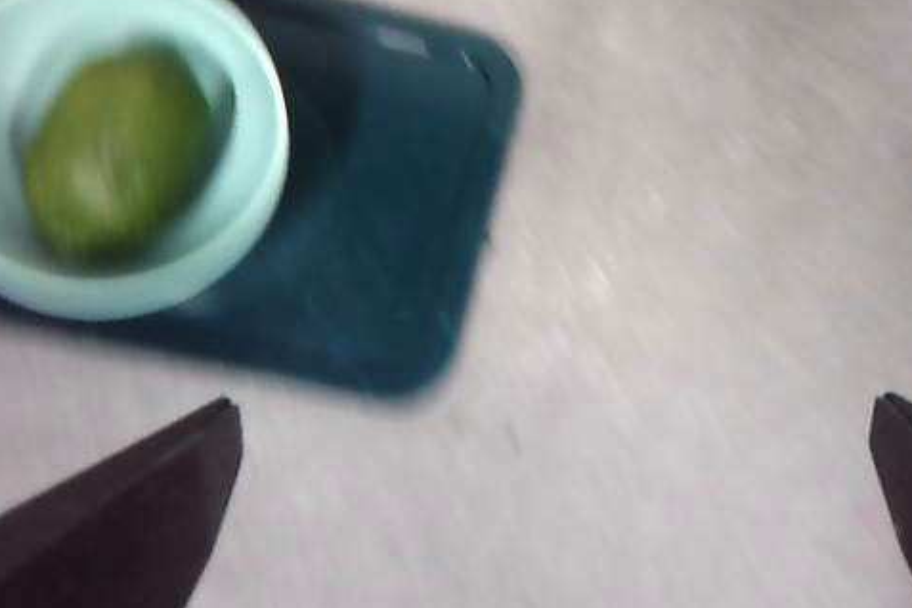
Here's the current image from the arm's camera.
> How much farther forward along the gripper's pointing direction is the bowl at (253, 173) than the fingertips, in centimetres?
20.1 centimetres.
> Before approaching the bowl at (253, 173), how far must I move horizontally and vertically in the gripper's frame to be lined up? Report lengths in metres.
Left by 0.113 metres; down by 0.028 metres.
